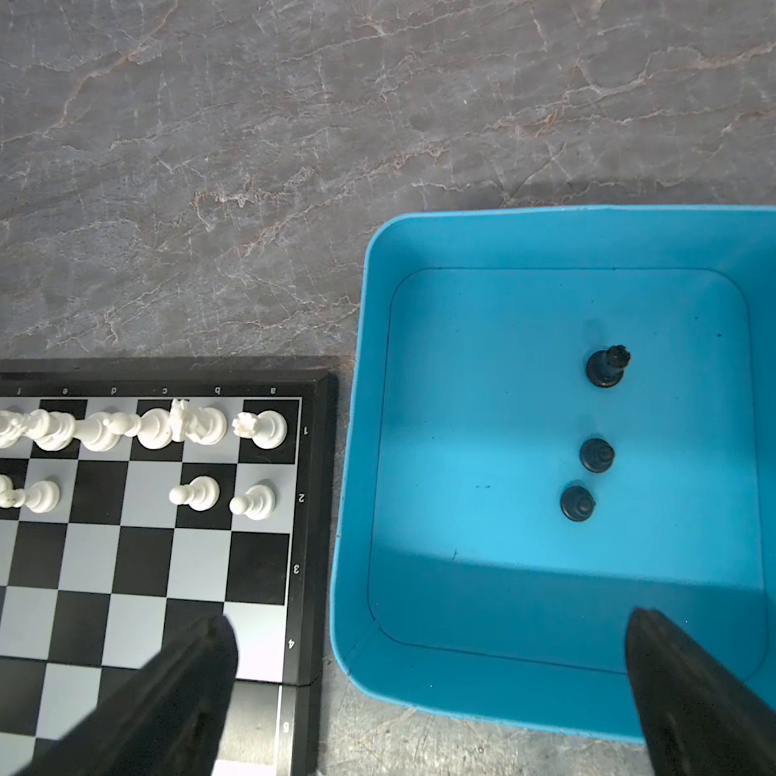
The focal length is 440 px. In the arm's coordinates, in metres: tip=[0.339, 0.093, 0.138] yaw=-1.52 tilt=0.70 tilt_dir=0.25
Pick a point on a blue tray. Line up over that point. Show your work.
Blue tray: pixel (483, 593)
Where the gripper would land: (464, 549)
Gap right in the picture ≈ 0.009 m
Gap up in the picture ≈ -0.019 m
Picture right, in the arm's axes = (cos(yaw), sin(yaw)) = (cos(-1.52), sin(-1.52)) = (0.051, -0.999)
Picture up, in the arm's axes = (-sin(yaw), cos(yaw)) = (0.999, 0.051)
Move = gap right × picture right + gap up × picture up = 0.009 × (0.051, -0.999) + (-0.019) × (0.999, 0.051) = (-0.019, -0.010) m
New position = tip + move = (0.339, 0.093) + (-0.019, -0.010) = (0.320, 0.083) m
Length of the move = √((-0.019)² + (-0.010)²) = 0.021 m
Lined up before moving (within 0.02 m)? 0.021 ≥ 0.02, so no
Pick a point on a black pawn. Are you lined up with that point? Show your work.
Black pawn: pixel (608, 362)
Where the gripper would land: (464, 549)
Gap right in the picture ≈ 0.069 m
Gap up in the picture ≈ 0.080 m
Picture right, in the arm's axes = (cos(yaw), sin(yaw)) = (cos(-1.52), sin(-1.52)) = (0.051, -0.999)
Picture up, in the arm's axes = (-sin(yaw), cos(yaw)) = (0.999, 0.051)
Move = gap right × picture right + gap up × picture up = 0.069 × (0.051, -0.999) + 0.080 × (0.999, 0.051) = (0.083, -0.065) m
New position = tip + move = (0.339, 0.093) + (0.083, -0.065) = (0.422, 0.028) m
Length of the move = √(0.083² + (-0.065)²) = 0.105 m
Lined up (within 0.02 m)? 0.105 ≥ 0.02, so no
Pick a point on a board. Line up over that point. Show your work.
Board: pixel (9, 612)
Where the gripper would land: (464, 549)
Gap right in the picture ≈ -0.238 m
Gap up in the picture ≈ -0.032 m
Picture right, in the arm's axes = (cos(yaw), sin(yaw)) = (cos(-1.52), sin(-1.52)) = (0.051, -0.999)
Picture up, in the arm's axes = (-sin(yaw), cos(yaw)) = (0.999, 0.051)
Move = gap right × picture right + gap up × picture up = -0.238 × (0.051, -0.999) + (-0.032) × (0.999, 0.051) = (-0.044, 0.236) m
New position = tip + move = (0.339, 0.093) + (-0.044, 0.236) = (0.295, 0.329) m
Length of the move = √((-0.044)² + 0.236²) = 0.240 m
Lined up before moving (within 0.02 m)? 0.240 ≥ 0.02, so no
